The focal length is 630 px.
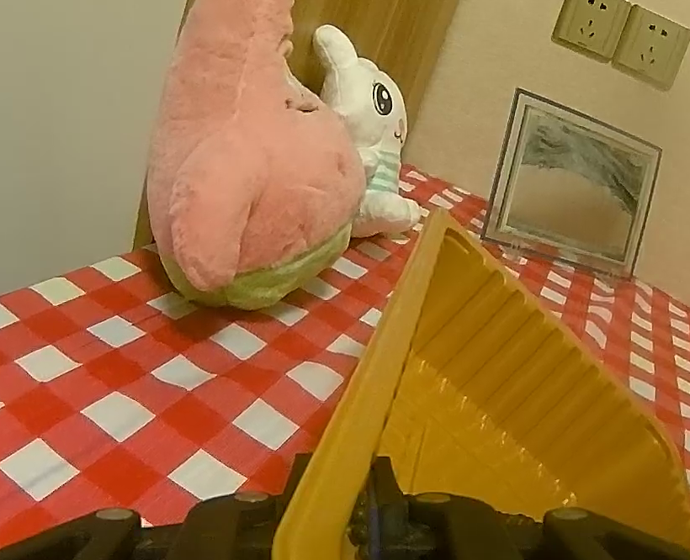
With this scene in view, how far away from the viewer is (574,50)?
75.4 centimetres

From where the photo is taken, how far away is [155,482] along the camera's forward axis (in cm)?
26.1

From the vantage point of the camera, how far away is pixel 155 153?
0.38 meters

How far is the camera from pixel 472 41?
812mm

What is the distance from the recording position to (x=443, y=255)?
0.32 meters

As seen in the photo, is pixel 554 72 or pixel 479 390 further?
pixel 554 72

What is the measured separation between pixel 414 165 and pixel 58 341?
663mm

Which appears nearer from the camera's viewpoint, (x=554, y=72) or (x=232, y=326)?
(x=232, y=326)

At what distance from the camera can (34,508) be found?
22.3 centimetres

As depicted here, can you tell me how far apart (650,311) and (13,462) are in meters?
0.68

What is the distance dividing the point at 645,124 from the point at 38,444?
77.1cm

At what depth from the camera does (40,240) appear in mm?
534

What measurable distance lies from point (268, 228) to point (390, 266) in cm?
22.0

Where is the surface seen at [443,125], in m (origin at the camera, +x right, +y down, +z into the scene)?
(0.138, -0.220, 0.865)

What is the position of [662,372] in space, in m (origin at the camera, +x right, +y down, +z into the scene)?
(0.310, 0.086, 0.551)

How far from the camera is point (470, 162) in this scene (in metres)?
0.86

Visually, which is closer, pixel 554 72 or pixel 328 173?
pixel 328 173

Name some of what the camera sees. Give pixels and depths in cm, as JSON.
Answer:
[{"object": "checked table", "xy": [27, 389], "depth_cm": 28.1}, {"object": "yellow tray", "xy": [498, 372], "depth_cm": 33.4}, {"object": "pink star plush", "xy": [237, 162], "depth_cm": 33.6}]
